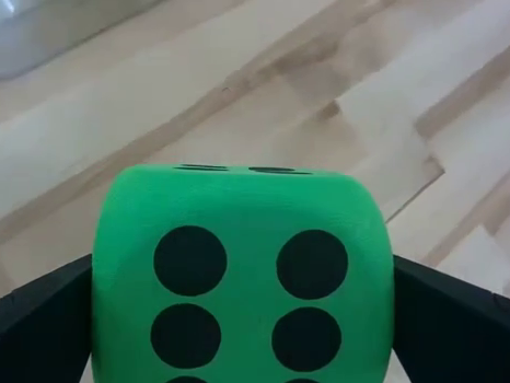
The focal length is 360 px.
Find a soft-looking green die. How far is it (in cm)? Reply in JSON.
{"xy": [242, 256], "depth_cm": 8.1}
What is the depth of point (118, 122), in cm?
20.1
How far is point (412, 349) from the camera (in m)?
0.085
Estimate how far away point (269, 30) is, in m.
0.237
